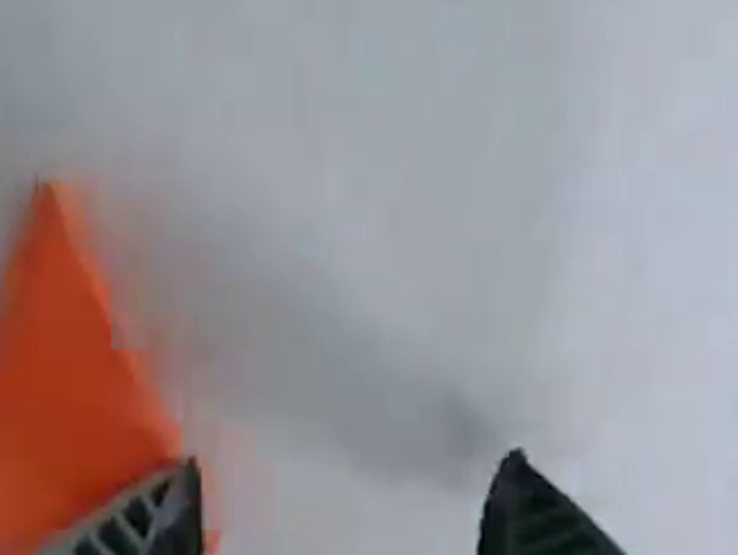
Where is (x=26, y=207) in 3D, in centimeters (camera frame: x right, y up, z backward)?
(-3.7, 0.8, -10.8)

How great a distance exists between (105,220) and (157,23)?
2.2 cm

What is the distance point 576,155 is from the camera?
0.108m

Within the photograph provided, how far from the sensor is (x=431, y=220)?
0.367 feet

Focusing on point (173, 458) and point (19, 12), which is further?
point (173, 458)

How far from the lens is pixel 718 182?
0.361ft

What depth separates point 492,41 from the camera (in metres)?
0.103

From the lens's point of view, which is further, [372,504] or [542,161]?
[372,504]

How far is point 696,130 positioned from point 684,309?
20 mm

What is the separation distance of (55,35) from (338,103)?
29 mm

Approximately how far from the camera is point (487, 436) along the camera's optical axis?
0.125 m

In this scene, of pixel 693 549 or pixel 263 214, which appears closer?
pixel 263 214

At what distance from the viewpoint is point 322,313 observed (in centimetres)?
11.6

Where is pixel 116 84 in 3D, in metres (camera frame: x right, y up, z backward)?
(-0.026, 0.020, -0.103)

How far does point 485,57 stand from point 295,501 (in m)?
0.059

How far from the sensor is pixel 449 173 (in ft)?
0.359

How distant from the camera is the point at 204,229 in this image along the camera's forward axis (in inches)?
4.37

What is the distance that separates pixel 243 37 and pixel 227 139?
0.011 m

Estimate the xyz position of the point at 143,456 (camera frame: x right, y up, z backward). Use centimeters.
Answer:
(-2.7, -2.2, -12.2)

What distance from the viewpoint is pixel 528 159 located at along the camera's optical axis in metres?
0.108

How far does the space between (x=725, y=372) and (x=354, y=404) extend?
0.042 metres
